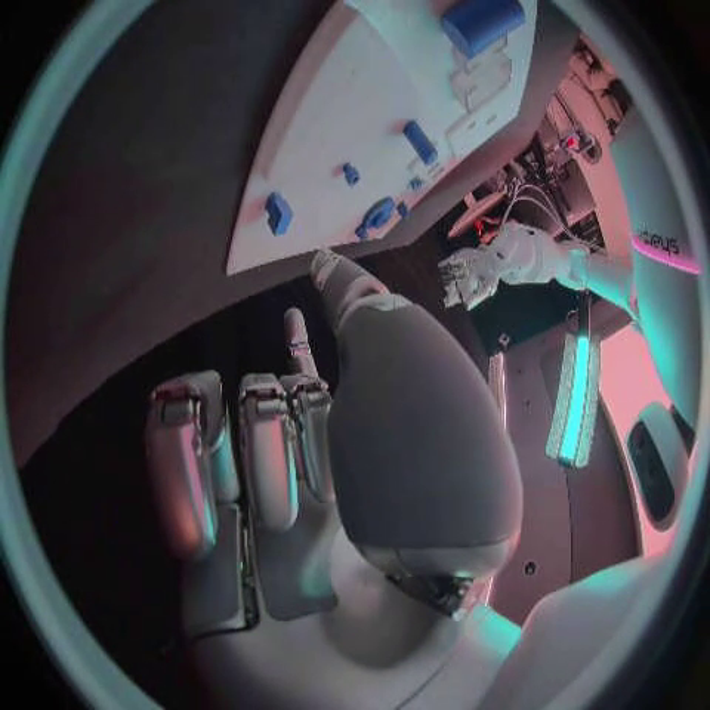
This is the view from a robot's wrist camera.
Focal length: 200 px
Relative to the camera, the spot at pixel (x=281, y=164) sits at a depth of 11 centimeters.
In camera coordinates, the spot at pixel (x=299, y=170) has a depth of 13 centimeters.
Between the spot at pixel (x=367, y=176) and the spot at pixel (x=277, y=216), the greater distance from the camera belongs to the spot at pixel (x=367, y=176).
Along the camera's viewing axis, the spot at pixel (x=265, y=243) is 20 centimeters out.
